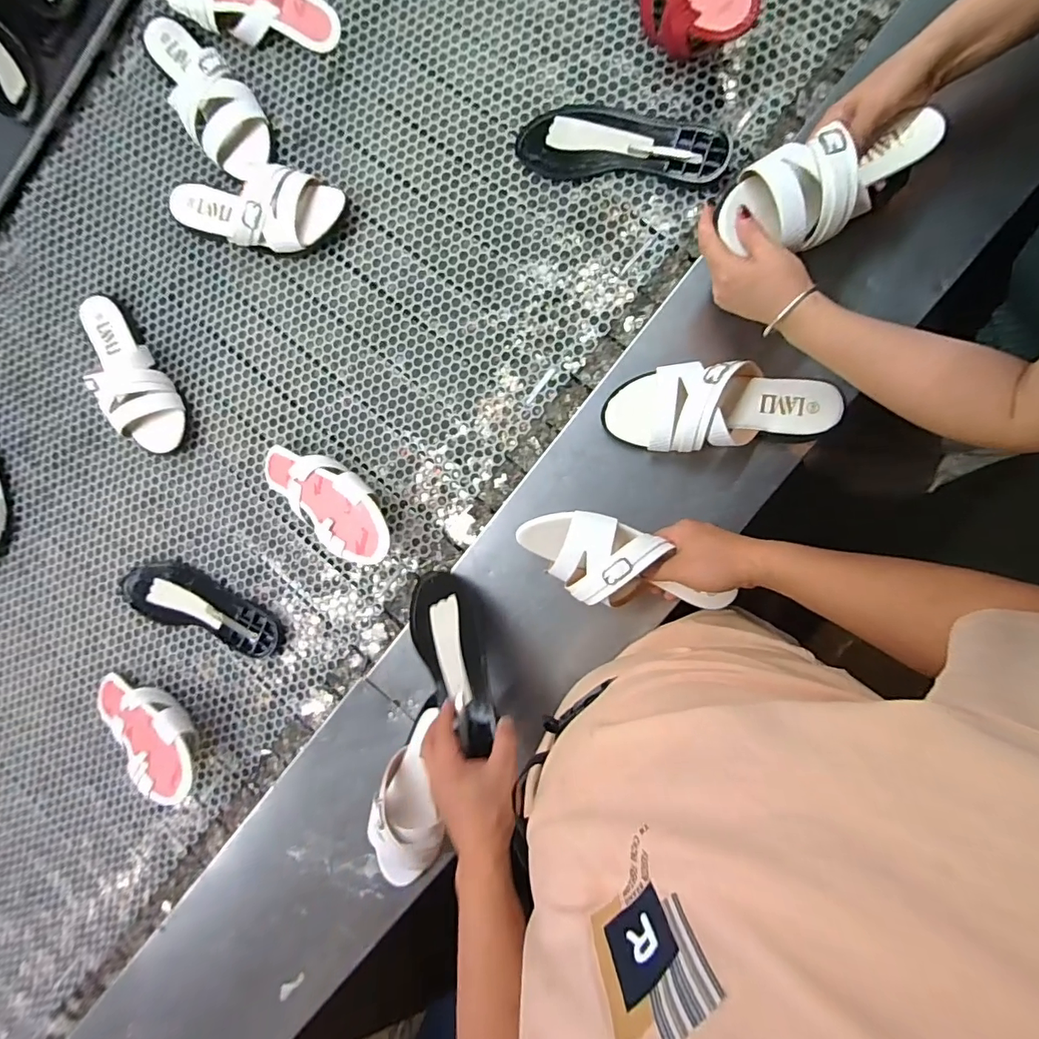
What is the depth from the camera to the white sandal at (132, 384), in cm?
67.9
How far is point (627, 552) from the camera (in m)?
0.51
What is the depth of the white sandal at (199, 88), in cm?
66.3
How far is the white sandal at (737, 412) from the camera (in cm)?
55.0
